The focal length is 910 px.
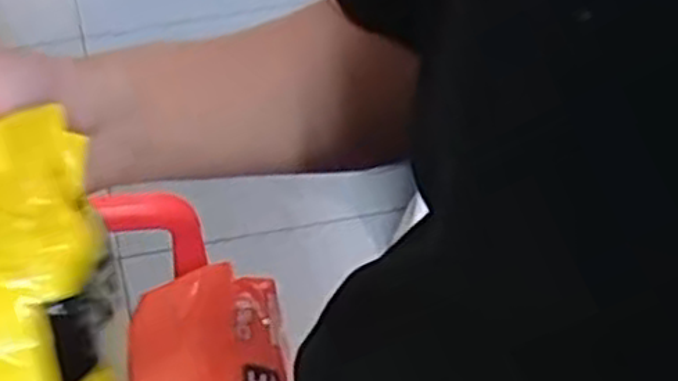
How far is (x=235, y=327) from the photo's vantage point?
27.72 inches

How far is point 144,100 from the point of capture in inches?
15.51

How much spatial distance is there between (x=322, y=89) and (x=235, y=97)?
0.139 feet

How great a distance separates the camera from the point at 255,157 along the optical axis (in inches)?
17.08

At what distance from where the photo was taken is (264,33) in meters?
0.433

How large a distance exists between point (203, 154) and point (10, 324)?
13.9 centimetres

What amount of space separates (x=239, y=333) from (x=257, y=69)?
0.327 metres

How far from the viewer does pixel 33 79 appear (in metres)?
0.364

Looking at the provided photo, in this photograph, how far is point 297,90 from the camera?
1.411 feet

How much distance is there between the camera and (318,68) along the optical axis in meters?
0.432

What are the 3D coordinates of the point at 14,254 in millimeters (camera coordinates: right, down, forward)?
(-116, 23, 314)

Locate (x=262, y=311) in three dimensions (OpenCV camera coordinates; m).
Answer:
(-0.061, 0.096, 0.719)

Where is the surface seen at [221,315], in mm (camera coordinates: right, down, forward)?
(-92, 98, 707)

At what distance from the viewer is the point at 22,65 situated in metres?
0.366

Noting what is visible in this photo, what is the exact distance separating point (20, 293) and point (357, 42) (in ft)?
0.664

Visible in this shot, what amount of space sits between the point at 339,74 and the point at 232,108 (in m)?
0.054

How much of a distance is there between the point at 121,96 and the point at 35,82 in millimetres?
39

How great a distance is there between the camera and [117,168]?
1.324 feet
